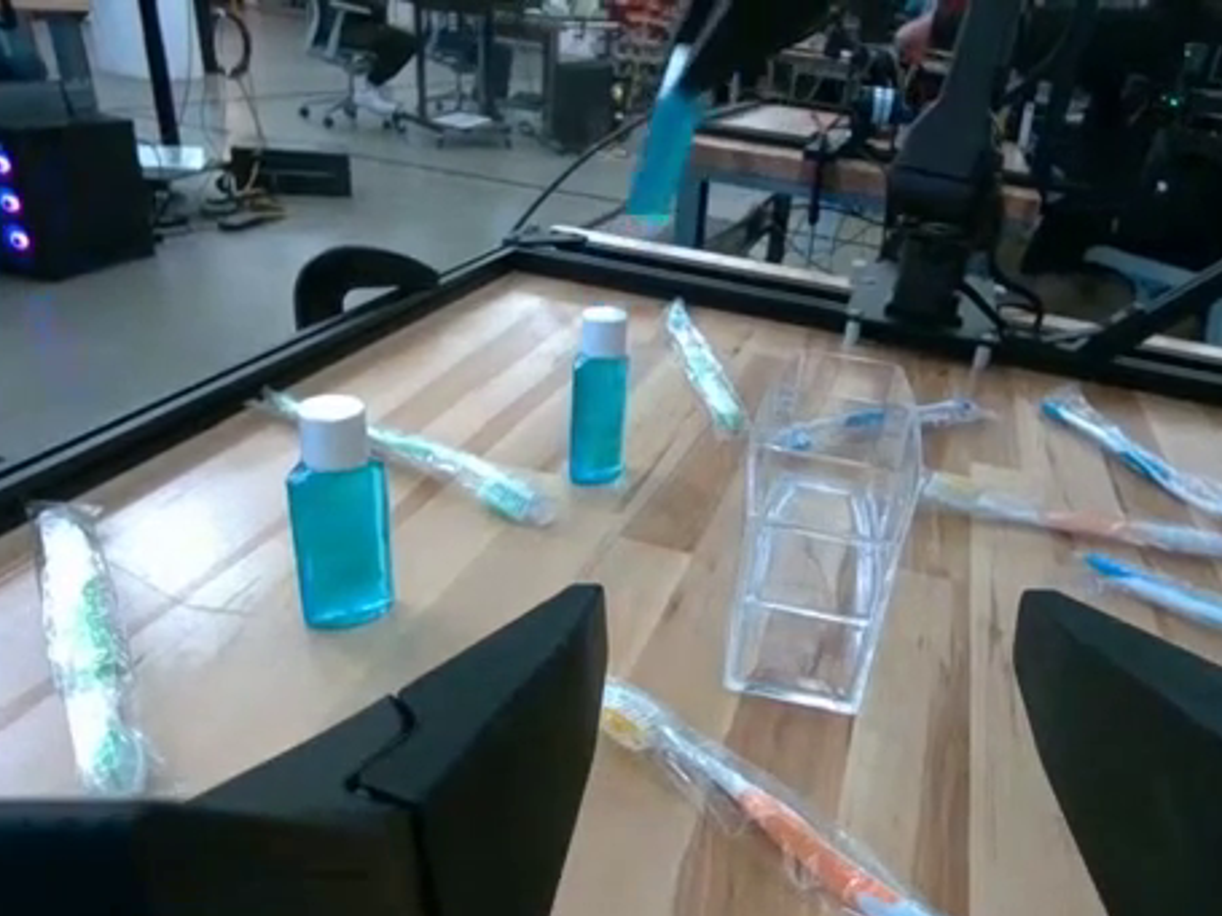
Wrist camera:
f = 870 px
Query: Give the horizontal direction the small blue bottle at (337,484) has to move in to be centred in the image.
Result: Right
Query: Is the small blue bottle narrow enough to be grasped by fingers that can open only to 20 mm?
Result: No
